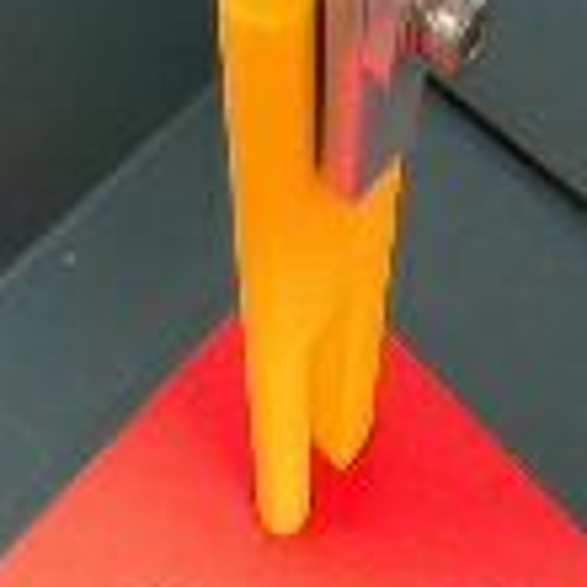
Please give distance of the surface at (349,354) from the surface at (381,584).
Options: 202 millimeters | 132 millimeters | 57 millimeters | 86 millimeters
57 millimeters
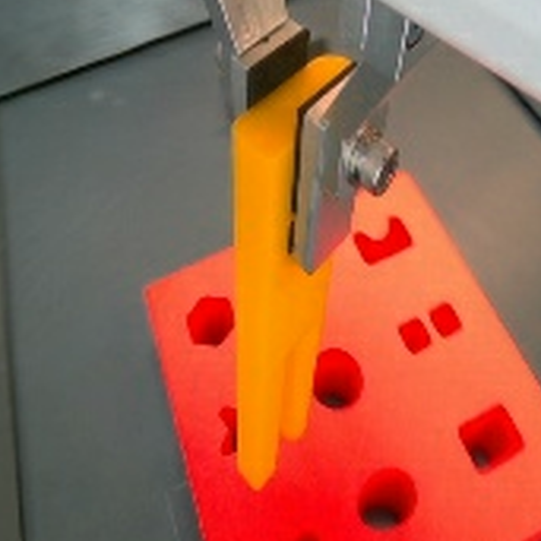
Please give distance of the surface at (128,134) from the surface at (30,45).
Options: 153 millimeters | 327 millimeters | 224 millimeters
153 millimeters
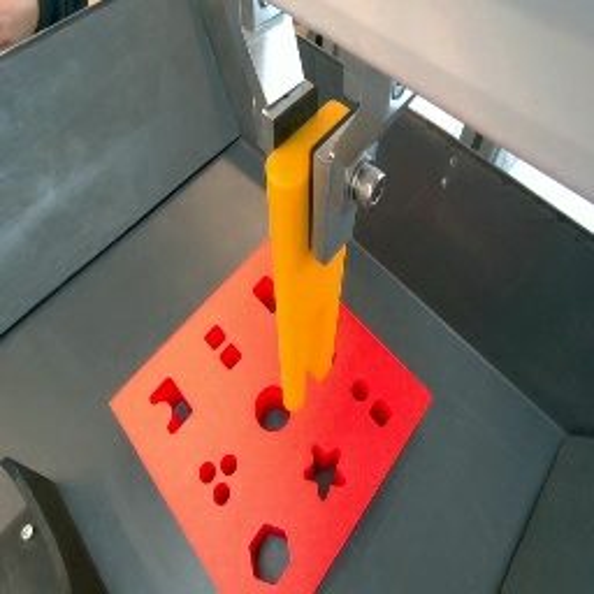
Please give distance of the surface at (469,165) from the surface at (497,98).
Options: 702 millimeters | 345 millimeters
345 millimeters
